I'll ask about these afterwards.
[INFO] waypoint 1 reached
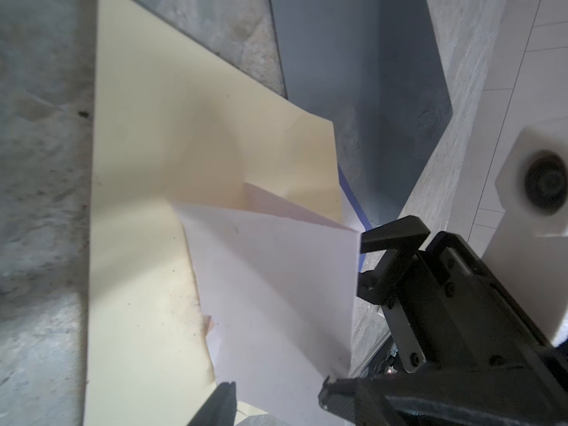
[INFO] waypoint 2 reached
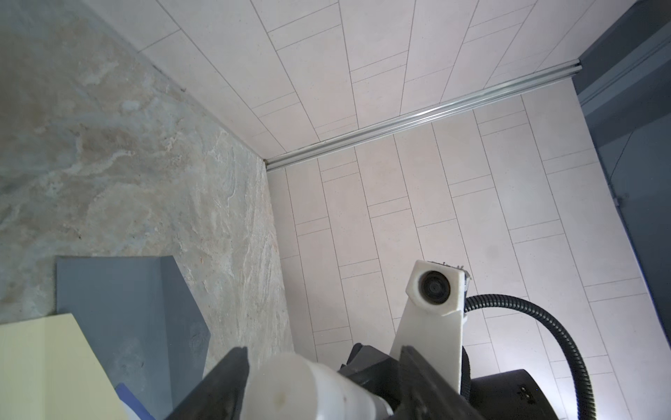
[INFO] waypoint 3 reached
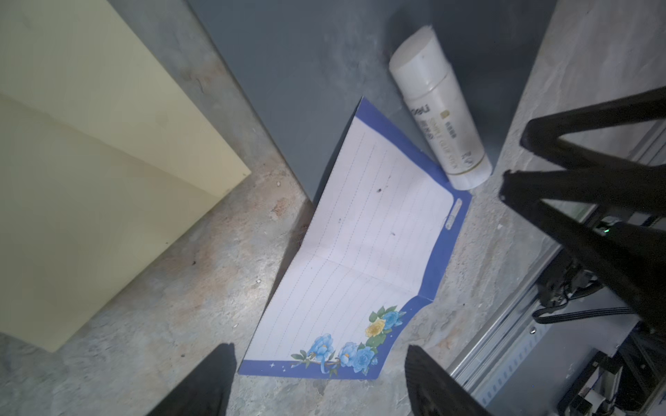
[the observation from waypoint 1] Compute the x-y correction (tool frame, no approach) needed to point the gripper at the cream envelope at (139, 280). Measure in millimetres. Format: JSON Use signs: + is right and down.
{"right_mm": -71, "down_mm": -21}
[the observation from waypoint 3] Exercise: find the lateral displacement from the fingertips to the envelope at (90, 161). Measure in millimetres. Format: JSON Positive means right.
{"right_mm": -86}
